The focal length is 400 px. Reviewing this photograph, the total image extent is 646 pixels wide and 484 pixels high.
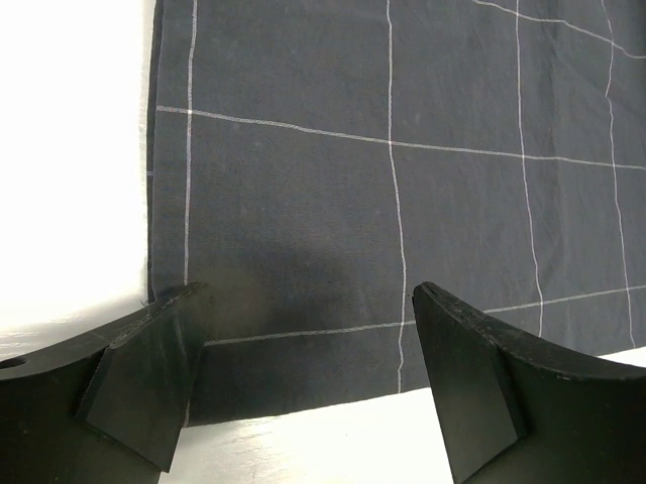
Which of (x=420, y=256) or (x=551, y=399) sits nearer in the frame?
(x=551, y=399)

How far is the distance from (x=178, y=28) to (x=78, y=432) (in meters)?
0.141

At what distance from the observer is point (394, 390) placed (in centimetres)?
18.0

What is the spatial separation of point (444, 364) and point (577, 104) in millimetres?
234

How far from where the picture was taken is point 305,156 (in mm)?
169

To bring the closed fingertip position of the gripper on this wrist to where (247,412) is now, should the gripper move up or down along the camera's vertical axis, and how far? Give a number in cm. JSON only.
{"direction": "down", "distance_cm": 4.7}

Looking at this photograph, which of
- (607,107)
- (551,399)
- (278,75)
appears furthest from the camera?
(607,107)

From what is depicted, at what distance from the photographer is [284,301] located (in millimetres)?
160

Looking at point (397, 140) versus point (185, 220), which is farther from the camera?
point (397, 140)

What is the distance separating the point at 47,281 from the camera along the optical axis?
0.126 m

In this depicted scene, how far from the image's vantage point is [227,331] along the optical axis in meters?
0.149

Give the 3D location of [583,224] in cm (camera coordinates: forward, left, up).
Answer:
(25.4, -16.7, 1.5)

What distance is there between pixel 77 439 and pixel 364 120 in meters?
0.160

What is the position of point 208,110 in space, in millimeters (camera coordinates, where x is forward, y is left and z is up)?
(152, 45, 53)

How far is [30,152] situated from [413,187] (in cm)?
15.4

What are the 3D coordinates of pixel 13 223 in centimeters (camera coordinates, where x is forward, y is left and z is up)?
(12.3, 9.8, 0.8)

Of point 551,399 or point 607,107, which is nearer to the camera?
point 551,399

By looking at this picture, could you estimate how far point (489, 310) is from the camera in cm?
20.9

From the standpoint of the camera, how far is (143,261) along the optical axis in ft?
0.455

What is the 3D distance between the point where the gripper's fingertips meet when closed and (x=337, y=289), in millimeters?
24

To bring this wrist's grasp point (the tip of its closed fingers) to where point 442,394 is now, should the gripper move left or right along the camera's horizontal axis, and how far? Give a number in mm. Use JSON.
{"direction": "right", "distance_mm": 42}

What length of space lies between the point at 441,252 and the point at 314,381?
0.090 m

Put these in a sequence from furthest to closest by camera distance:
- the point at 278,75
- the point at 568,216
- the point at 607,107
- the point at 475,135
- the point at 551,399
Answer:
the point at 607,107 → the point at 568,216 → the point at 475,135 → the point at 278,75 → the point at 551,399

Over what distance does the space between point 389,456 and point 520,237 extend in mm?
139

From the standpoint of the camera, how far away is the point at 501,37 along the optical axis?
0.231 meters

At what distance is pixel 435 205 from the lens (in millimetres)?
199

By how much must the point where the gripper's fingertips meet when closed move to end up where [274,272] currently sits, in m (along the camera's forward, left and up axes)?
(0.009, 0.015, 0.006)
